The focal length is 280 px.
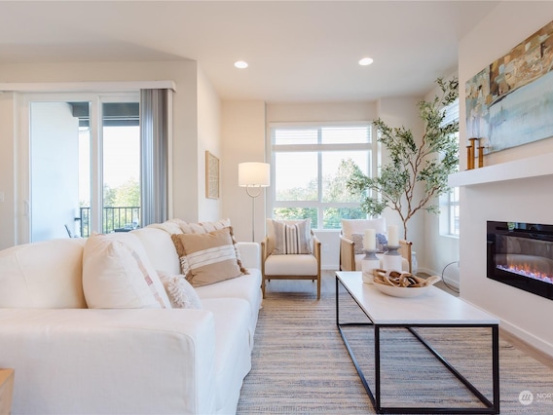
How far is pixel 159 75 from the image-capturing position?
3.24 m

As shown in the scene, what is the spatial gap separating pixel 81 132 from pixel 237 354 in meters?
3.43

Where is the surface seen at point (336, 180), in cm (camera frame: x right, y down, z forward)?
(102, -45, 474)

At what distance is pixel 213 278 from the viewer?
2144 millimetres

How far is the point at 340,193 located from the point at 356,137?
98 cm

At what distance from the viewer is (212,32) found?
268 centimetres

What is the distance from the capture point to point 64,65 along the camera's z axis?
325 centimetres

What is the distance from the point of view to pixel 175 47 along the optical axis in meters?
2.94

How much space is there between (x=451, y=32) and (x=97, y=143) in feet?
13.1

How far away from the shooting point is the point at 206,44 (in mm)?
2880

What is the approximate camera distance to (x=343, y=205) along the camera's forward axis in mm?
4707

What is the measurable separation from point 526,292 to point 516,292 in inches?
3.5

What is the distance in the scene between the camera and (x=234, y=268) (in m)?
2.27

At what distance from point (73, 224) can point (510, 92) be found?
4.96 metres

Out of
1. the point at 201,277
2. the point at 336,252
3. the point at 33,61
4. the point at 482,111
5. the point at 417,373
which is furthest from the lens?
the point at 336,252

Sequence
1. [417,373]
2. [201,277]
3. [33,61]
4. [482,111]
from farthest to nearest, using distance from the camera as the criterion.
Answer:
[33,61] → [482,111] → [201,277] → [417,373]

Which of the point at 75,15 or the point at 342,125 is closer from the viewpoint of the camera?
the point at 75,15

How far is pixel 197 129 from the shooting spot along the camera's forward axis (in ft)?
10.7

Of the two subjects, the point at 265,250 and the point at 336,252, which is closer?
the point at 265,250

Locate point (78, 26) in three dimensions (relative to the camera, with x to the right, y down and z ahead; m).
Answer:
(-1.85, -1.69, 2.62)

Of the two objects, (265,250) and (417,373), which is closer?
(417,373)

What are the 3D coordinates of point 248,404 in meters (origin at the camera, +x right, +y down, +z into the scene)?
(-0.15, 1.04, 1.46)

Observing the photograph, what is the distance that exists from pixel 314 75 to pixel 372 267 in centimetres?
264
